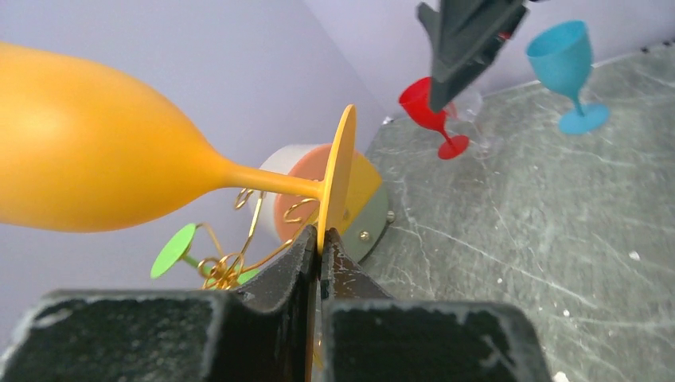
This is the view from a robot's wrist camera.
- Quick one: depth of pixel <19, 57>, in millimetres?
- 131 mm
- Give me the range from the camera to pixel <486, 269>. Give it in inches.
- 20.7 in
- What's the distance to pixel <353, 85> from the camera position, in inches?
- 39.8 in
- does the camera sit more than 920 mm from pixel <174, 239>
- nope
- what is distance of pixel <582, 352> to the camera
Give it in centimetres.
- 38.3 cm
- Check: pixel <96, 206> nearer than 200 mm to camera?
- yep
